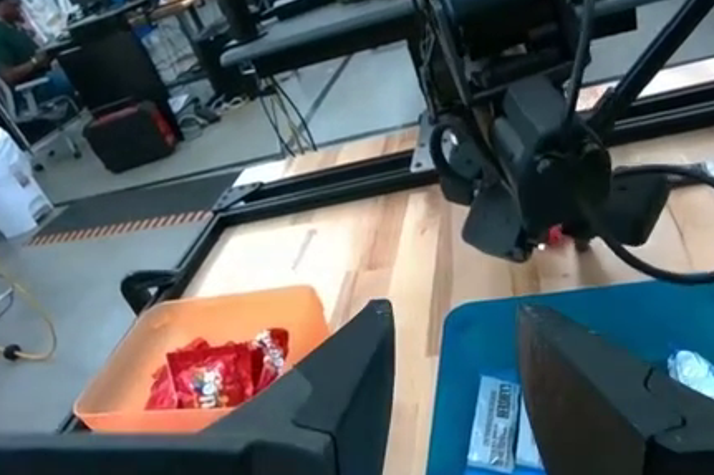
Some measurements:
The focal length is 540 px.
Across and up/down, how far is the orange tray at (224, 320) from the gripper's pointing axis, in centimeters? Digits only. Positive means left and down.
18, 19
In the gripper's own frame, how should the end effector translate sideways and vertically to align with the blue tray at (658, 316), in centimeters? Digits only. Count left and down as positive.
-16, 12
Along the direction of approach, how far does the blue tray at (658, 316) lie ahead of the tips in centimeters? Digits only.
22
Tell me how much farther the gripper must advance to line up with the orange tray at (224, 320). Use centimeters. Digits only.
34
